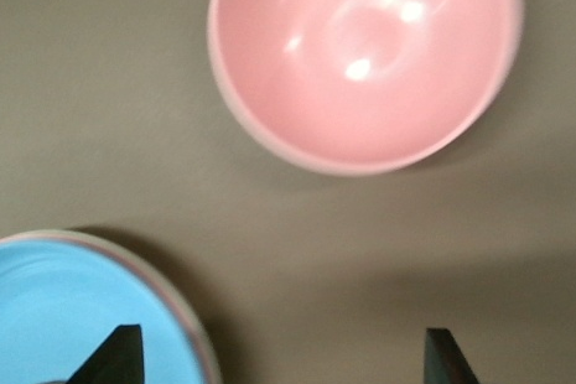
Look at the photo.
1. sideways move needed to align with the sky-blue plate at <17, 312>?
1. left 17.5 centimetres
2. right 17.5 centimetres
1. left 17.5 centimetres
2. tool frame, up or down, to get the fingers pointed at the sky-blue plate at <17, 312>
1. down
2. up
1. down
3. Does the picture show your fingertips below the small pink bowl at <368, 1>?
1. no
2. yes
2. yes
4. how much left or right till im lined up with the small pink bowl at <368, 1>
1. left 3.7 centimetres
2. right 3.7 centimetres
2. right 3.7 centimetres
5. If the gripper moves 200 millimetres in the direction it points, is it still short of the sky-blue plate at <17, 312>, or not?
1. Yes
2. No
2. No
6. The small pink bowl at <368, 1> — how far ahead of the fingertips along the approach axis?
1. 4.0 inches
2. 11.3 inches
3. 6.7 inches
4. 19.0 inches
1. 4.0 inches
